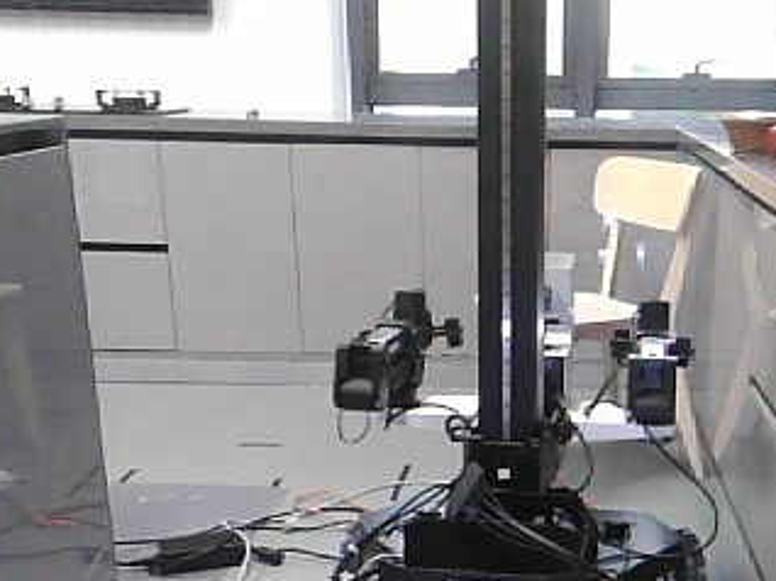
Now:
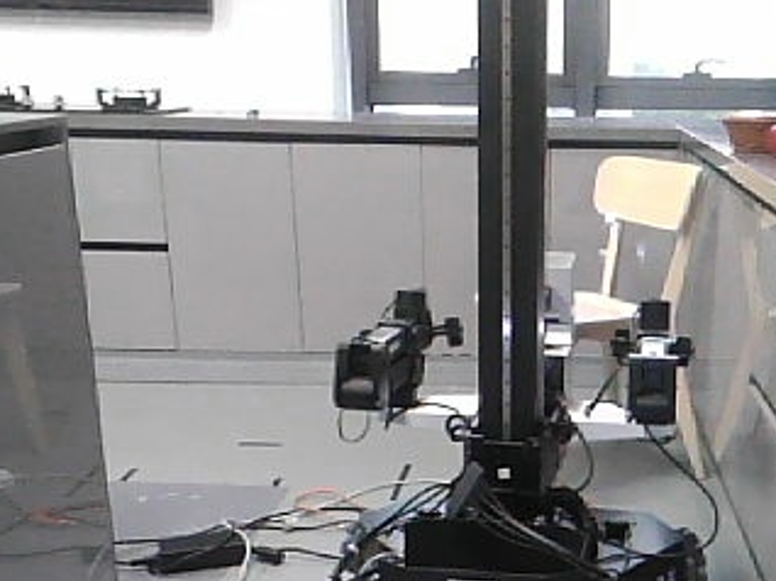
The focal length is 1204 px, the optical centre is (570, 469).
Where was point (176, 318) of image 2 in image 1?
[176, 319]
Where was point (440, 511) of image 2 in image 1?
[439, 512]
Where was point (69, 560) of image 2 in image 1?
[69, 561]
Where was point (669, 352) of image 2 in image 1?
[669, 353]
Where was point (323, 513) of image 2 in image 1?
[323, 514]
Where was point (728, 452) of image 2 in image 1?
[728, 453]
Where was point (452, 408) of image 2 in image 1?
[451, 409]
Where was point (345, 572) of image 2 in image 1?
[344, 573]
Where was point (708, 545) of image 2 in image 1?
[708, 546]
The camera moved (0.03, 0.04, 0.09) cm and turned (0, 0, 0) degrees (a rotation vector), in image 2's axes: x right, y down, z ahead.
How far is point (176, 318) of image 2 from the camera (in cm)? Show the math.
Match in image 1: (176, 319)
Lens distortion: small
With the camera's turn undone = (176, 319) rotated by (0, 0, 0) degrees = (176, 319)
Disparity in y = 319 - 318 = 1 px, too small to triangulate
Estimated depth ≈ 403.4 cm
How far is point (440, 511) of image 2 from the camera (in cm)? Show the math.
Match in image 1: (439, 512)
Lens distortion: small
With the camera's turn undone = (439, 512) rotated by (0, 0, 0) degrees = (439, 512)
Disparity in x = 439 - 440 = -1 px, too small to triangulate
Estimated depth ≈ 206.1 cm
